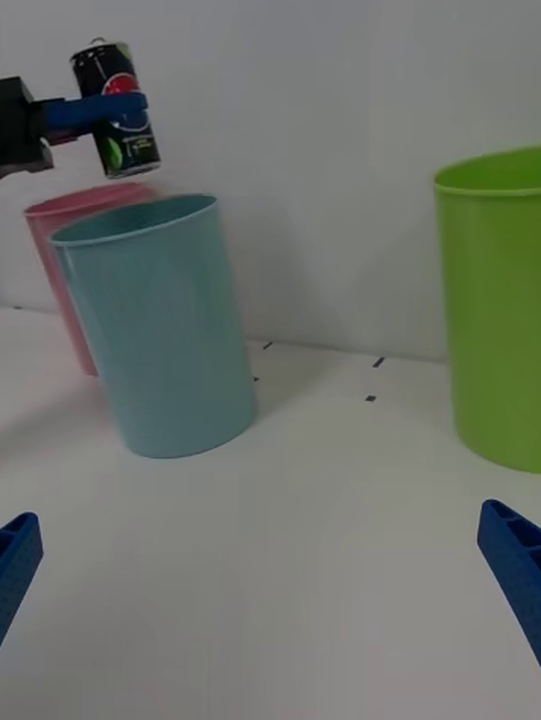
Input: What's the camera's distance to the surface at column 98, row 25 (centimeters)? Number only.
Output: 65.9
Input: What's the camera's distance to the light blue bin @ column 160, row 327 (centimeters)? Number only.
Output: 51.2
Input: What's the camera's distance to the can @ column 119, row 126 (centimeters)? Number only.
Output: 44.6
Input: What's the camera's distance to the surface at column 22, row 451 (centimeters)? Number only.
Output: 64.1
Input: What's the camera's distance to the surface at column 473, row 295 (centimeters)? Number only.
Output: 41.0
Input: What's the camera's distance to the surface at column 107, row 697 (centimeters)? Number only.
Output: 36.3
